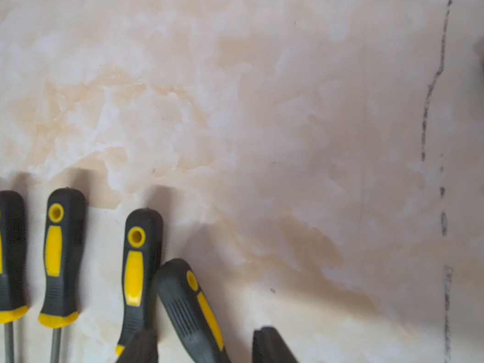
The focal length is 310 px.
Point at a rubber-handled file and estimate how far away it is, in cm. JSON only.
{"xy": [187, 298], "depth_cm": 12.8}
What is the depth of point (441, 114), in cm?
12.8
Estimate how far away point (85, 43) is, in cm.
17.4
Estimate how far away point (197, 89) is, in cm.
15.5
